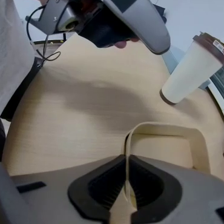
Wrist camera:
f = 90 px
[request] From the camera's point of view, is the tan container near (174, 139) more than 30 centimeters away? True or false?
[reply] false
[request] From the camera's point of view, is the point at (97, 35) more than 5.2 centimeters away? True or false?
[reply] true
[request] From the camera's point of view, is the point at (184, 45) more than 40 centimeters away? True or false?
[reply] true
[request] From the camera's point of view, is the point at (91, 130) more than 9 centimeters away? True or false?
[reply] true
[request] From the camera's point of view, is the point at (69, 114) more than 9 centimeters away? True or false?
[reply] true
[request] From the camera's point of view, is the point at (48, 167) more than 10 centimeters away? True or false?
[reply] true
